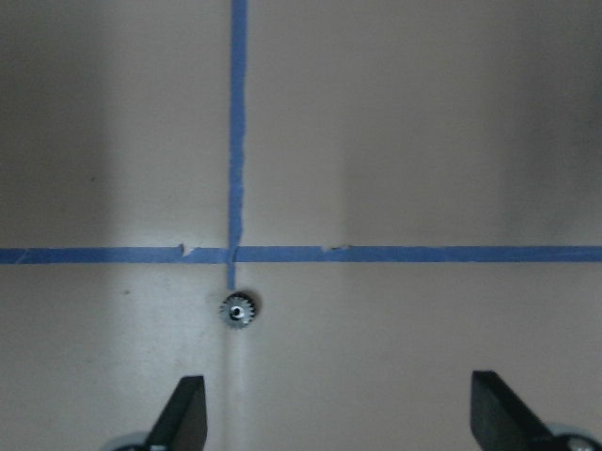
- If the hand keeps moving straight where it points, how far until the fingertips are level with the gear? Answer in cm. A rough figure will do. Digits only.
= 12
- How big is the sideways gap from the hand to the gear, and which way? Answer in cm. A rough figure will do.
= 5 left
